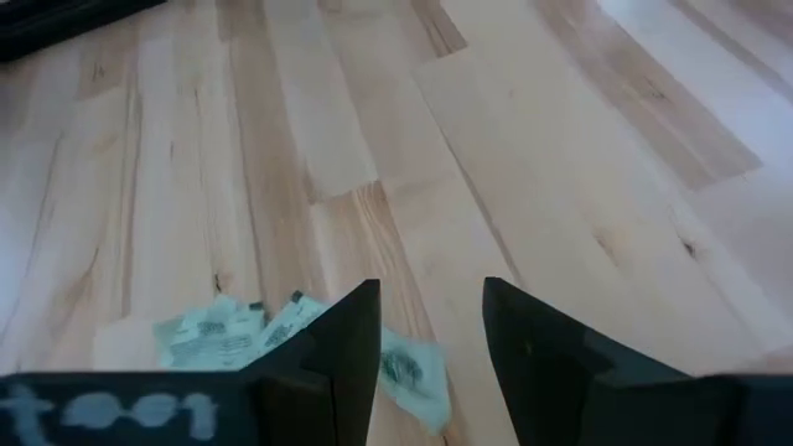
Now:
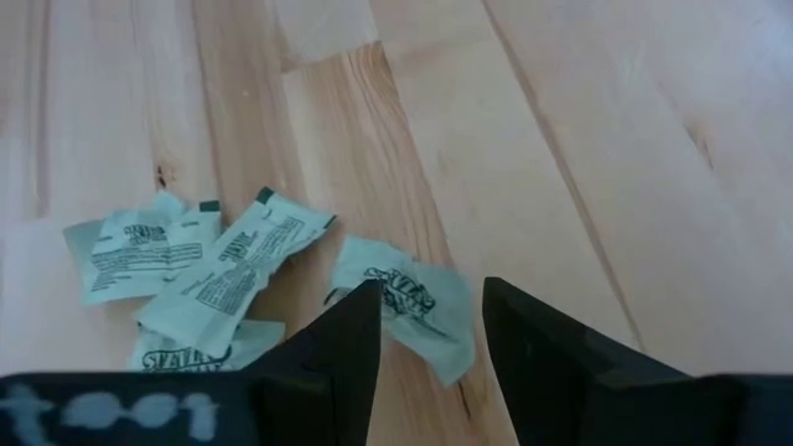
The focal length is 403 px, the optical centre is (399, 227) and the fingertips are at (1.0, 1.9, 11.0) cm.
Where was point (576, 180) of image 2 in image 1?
[521, 273]
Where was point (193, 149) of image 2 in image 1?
[243, 262]
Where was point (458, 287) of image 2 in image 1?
[439, 359]
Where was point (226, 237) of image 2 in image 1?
[269, 329]
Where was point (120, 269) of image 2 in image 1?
[192, 356]
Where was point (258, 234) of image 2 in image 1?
[293, 325]
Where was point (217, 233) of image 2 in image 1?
[262, 326]
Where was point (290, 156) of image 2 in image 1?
[315, 267]
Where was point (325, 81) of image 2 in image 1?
[340, 210]
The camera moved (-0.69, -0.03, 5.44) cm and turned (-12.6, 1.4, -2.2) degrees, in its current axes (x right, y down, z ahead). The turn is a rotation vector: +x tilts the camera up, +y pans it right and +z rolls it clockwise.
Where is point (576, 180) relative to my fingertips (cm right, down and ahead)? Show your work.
Match in image 1: (521, 273)
Lens distortion: small
With the camera's turn undone = (521, 273) rotated by (12.6, -1.4, 2.2) degrees = (510, 188)
Parallax in x = 510 − 576 = -66 px
Pixels from centre = 510 − 399 = 111 px
Depth = (focal length × move right − pixels from centre × move ahead) / parallax = (403 × (-0.69) − 111 × 5.44) / (-66) = (-278.07 − 603.84) / (-66) = -881.91 / (-66) = 13.4 cm
Right of the camera = (x − centre x) × depth / focal length = (576 − 399) × 13.4 / 403 = 5.9 cm
Down from the camera = (y − centre y) × depth / focal length = (180 − 227) × 13.4 / 403 = -1.6 cm
Offset = (right, down, depth) − fingertips = (5.9, -1.6, 13.4) − (1.0, 1.9, 11.0) = (4.9, -3.5, 2.4) cm
Would the fingertips close on that exact spot? no
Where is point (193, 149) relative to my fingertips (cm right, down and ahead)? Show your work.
Match in image 1: (243, 262)
Lens distortion: small
With the camera's turn undone = (243, 262) rotated by (12.6, -1.4, 2.2) degrees = (231, 167)
Parallax in x = 231 − 193 = 38 px
Pixels from centre = 231 − 399 = -168 px
Depth = (focal length × move right − pixels from centre × move ahead) / parallax = (403 × (-0.69) − (-168) × 5.44) / 38 = (-278.07 − (-913.92)) / 38 = 635.85 / 38 = 16.7 cm
Right of the camera = (x − centre x) × depth / focal length = (193 − 399) × 16.7 / 403 = -8.5 cm
Down from the camera = (y − centre y) × depth / focal length = (149 − 227) × 16.7 / 403 = -3.2 cm
Offset = (right, down, depth) − fingertips = (-8.5, -3.2, 16.7) − (1.0, 1.9, 11.0) = (-9.5, -5.1, 5.7) cm
Would the fingertips close on that exact spot? no
